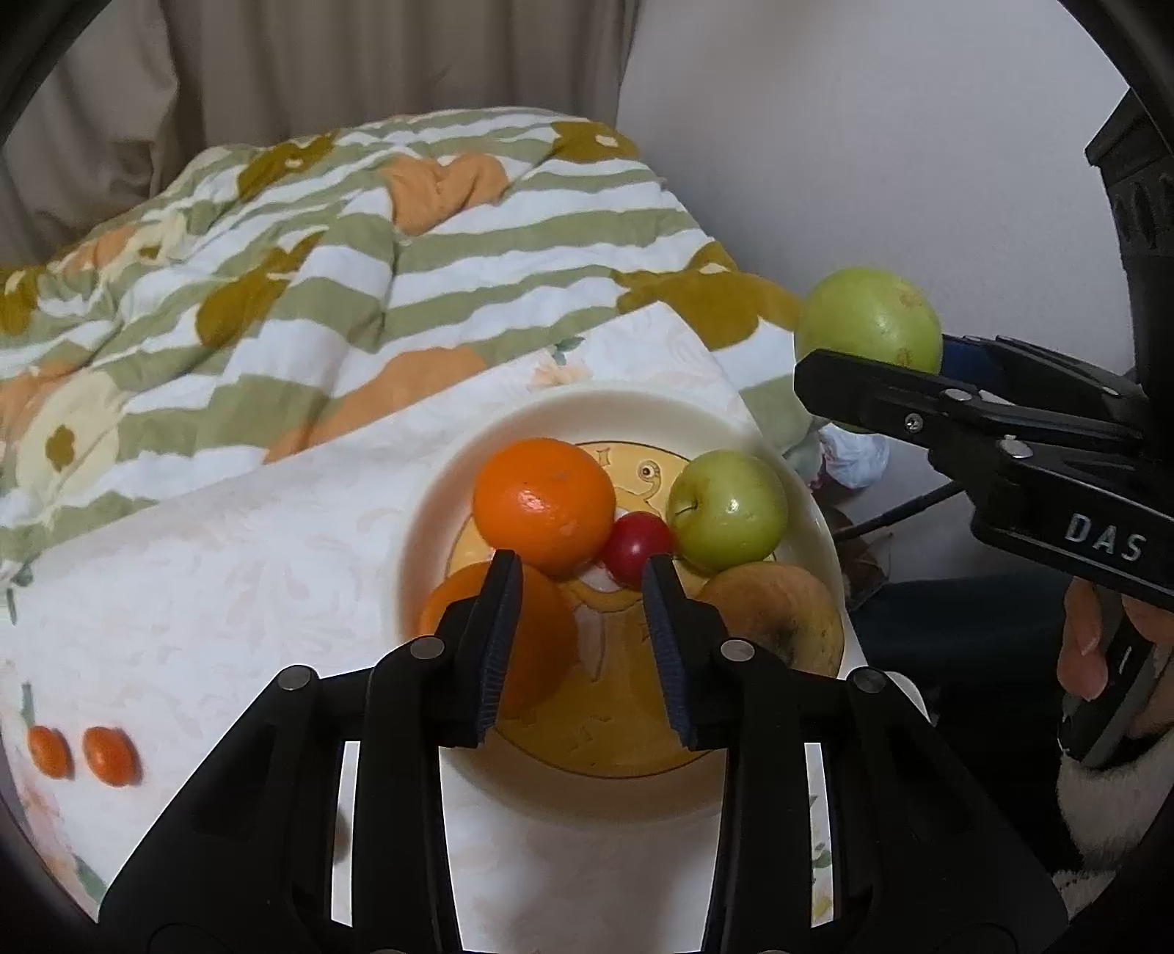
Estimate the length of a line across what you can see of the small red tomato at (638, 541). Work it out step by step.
True size ~ 3.2 cm
Edges: (610, 575), (659, 518)
Size in pixels = sqrt((659 - 610)**2 + (575 - 518)**2) = 75 px
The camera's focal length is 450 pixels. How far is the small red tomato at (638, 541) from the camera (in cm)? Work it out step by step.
Distance from the camera = focal length * true size / size in pixels = 450 * 3.2 / 75 = 19.2 cm
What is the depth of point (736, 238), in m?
0.810
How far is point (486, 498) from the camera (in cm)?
17.1
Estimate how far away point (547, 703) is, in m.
0.169
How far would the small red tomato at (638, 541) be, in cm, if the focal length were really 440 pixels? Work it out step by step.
Distance from the camera = focal length * true size / size in pixels = 440 * 3.2 / 75 = 18.8 cm
